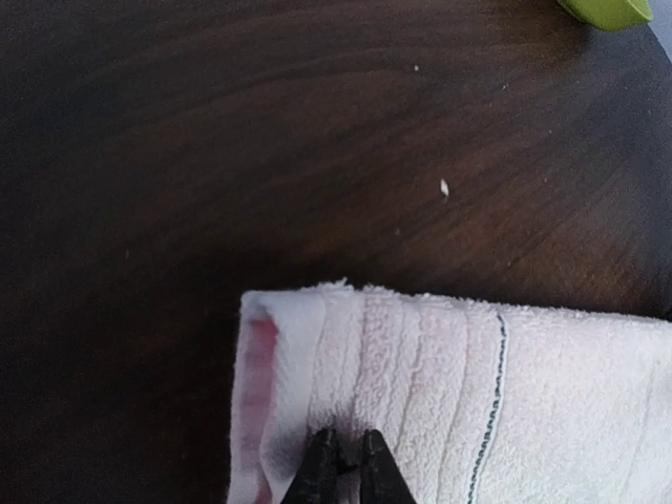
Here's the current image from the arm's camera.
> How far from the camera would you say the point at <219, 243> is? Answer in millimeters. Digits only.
97
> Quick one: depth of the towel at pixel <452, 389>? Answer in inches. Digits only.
4.1
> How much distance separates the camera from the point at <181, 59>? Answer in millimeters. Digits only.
100
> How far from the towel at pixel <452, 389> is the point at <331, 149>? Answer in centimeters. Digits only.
8.7
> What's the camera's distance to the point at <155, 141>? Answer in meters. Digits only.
0.095
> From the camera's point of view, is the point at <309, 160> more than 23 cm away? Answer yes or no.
no
